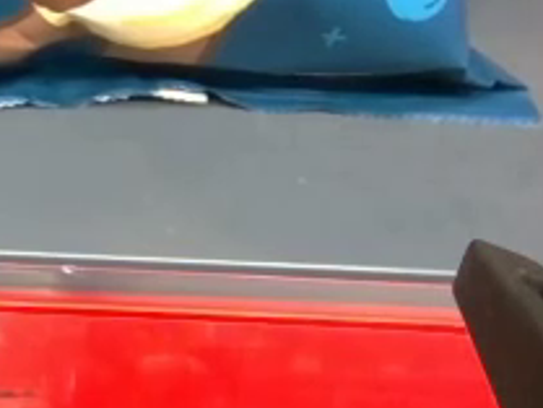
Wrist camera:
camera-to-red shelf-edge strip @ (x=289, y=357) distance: 20.2 cm
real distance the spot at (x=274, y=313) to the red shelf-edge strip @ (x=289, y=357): 1.2 cm
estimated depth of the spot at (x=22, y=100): 23.2 cm
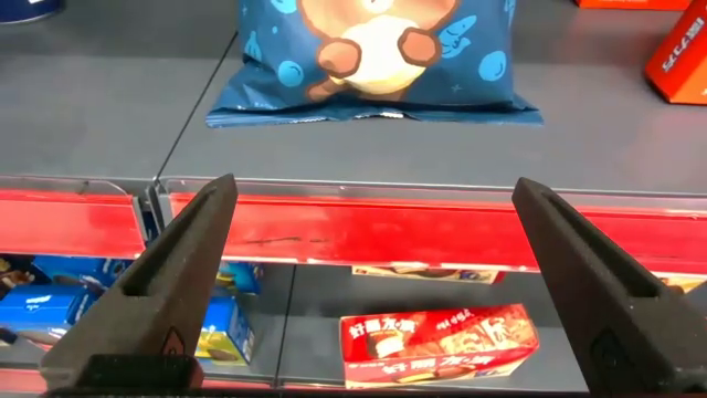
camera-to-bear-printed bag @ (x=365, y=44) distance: 19.6 cm
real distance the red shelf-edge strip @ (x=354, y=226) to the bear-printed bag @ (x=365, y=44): 9.9 cm
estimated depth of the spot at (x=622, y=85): 26.2 cm
